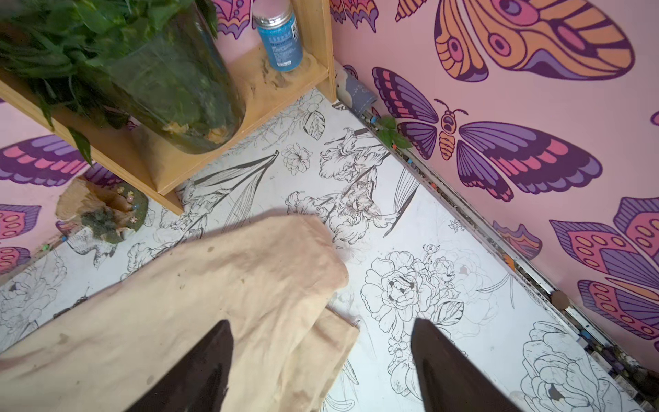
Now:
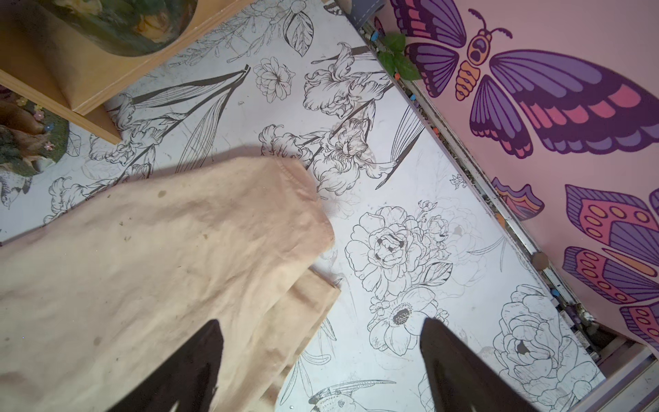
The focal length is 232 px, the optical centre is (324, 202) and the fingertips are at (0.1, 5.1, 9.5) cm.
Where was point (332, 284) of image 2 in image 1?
[351, 324]
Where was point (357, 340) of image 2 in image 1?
[379, 383]
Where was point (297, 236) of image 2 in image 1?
[317, 274]
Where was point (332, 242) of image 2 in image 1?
[347, 280]
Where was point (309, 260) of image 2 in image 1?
[327, 294]
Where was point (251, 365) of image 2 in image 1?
[280, 409]
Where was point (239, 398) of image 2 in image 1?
out of view
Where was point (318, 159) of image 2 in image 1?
[333, 215]
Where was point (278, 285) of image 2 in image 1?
[302, 318]
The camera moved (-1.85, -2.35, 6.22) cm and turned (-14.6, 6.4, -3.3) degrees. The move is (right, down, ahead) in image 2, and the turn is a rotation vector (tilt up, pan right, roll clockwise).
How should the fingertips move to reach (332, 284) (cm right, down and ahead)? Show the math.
Same point in image 1: (351, 324)
Lens distortion: small, but non-square pixels can throw off triangulation
Depth ≈ 30.0 cm
Right of the camera ≈ 1.1 cm
Down from the camera ≈ 10.0 cm
Offset = (right, down, depth) - fingertips = (1.1, 10.0, 30.0) - (0.1, 5.1, 9.5) = (1.0, 4.9, 20.5) cm
Between the fingers? no
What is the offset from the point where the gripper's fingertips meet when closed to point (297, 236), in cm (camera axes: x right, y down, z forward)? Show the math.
Same point in image 1: (317, 274)
Lens distortion: small, but non-square pixels can throw off triangulation
Depth ≈ 28.5 cm
Right of the camera ≈ -3.3 cm
Down from the camera ≈ 4.0 cm
Offset = (right, down, depth) - fingertips = (-3.3, 4.0, 28.5) - (0.1, 5.1, 9.5) = (-3.4, -1.1, 19.0) cm
Between the fingers? no
